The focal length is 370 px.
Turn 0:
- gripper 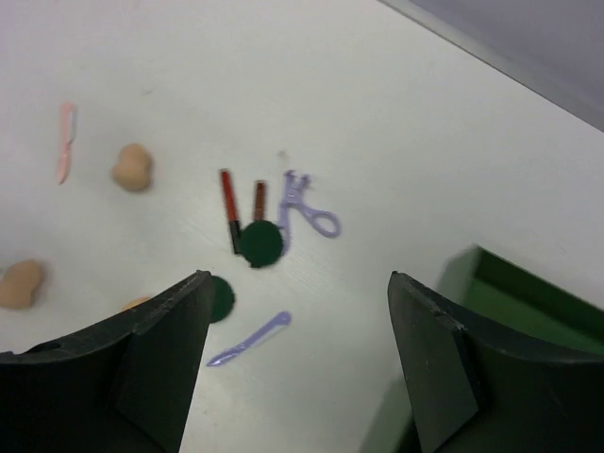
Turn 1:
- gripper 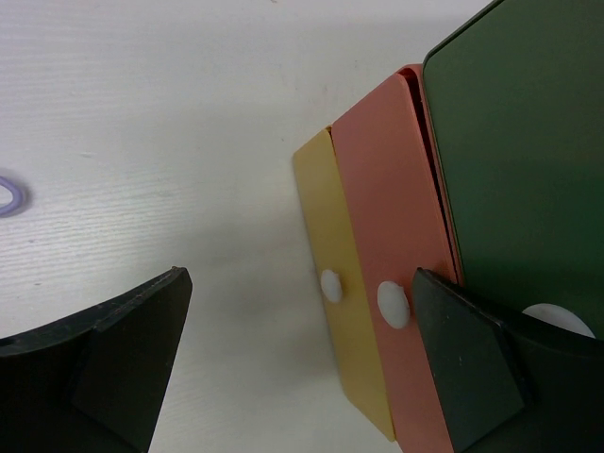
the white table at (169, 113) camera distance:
243 millimeters.
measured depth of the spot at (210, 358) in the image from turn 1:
245 millimeters.
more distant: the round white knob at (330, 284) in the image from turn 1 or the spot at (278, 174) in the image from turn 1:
The spot at (278, 174) in the image from turn 1.
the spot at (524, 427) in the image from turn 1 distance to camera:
72 millimeters.
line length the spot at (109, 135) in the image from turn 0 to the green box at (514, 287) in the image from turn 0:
460 millimeters.
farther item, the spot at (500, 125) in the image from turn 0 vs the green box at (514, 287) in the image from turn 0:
The spot at (500, 125) in the image from turn 0.
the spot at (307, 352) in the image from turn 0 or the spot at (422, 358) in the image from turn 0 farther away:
The spot at (307, 352) in the image from turn 0.
